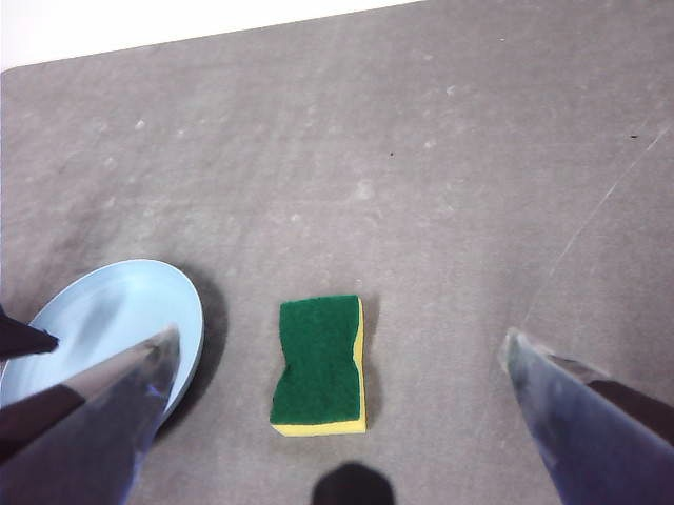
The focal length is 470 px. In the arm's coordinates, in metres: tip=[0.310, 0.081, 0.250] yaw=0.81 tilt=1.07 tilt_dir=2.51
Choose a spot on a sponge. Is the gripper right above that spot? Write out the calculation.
Sponge: at (318, 363)
Spot straight below the gripper: below the image
Error right in the image ≈ -0.066 m
Error up in the image ≈ 0.097 m
Image right, in the arm's axes = (cos(yaw), sin(yaw)) = (cos(0.81), sin(0.81)) = (0.689, 0.724)
Image up, in the arm's axes = (-sin(yaw), cos(yaw)) = (-0.724, 0.689)
Move = error right × image right + error up × image up = -0.066 × (0.689, 0.724) + 0.097 × (-0.724, 0.689) = (-0.116, 0.019) m
Target = tip + move = (0.310, 0.081) + (-0.116, 0.019) = (0.194, 0.100) m
Length of the move = √((-0.116)² + 0.019²) = 0.118 m
Lined up (within 0.02 m)? 0.118 ≥ 0.02, so no
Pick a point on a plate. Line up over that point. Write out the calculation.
Plate: at (117, 317)
Spot straight below the gripper: below the image
Error right in the image ≈ -0.279 m
Error up in the image ≈ 0.178 m
Image right, in the arm's axes = (cos(yaw), sin(yaw)) = (cos(0.81), sin(0.81)) = (0.689, 0.724)
Image up, in the arm's axes = (-sin(yaw), cos(yaw)) = (-0.724, 0.689)
Move = error right × image right + error up × image up = -0.279 × (0.689, 0.724) + 0.178 × (-0.724, 0.689) = (-0.321, -0.079) m
Target = tip + move = (0.310, 0.081) + (-0.321, -0.079) = (-0.011, 0.002) m
Length of the move = √((-0.321)² + (-0.079)²) = 0.331 m
Lined up to begin with (within 0.02 m)? 0.331 ≥ 0.02, so no
